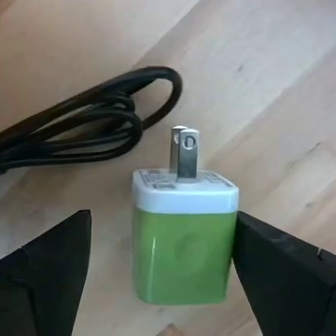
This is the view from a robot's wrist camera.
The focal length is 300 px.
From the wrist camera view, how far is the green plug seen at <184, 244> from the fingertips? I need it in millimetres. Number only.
17

